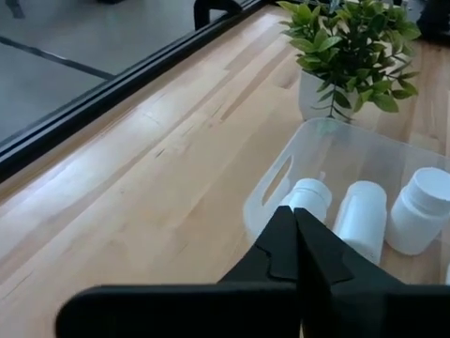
sideways move to the white cap at (431, 189) (cm; use signs: + is right): 11
